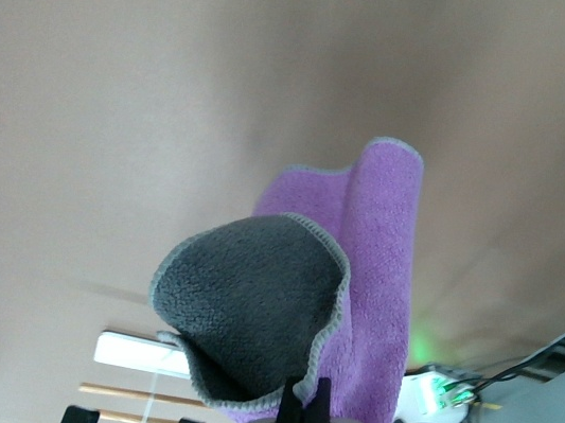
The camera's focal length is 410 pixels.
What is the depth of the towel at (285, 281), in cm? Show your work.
True span: about 12.6 cm
Edges: (158, 271), (409, 291)
Span in pixels = sqrt((409 - 158)^2 + (291 - 271)^2) = 252 px
Depth = focal length * true span / span in pixels = 410 * 12.6 / 252 = 20.5 cm
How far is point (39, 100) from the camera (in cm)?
45.4
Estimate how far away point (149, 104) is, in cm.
46.4
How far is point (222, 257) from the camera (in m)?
0.206
